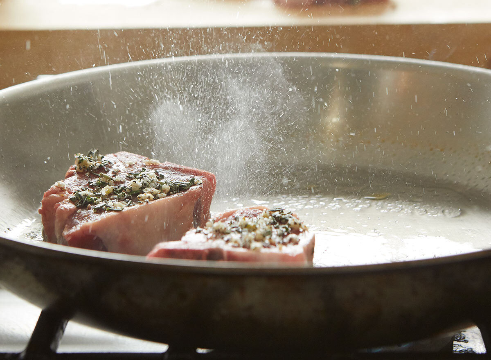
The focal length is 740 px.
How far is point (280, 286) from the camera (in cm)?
24.2
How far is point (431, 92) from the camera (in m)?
0.467
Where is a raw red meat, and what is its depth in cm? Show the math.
Location: (125, 203)
Edges: (39, 211), (213, 193)
Size in pixels = √((213 − 39)² + (211 − 193)²) = 175 px
Real size ≈ 8.3 cm
Depth = focal length × real size / size in pixels = 740 × 8.3 / 175 = 35.1 cm
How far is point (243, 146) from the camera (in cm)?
47.1
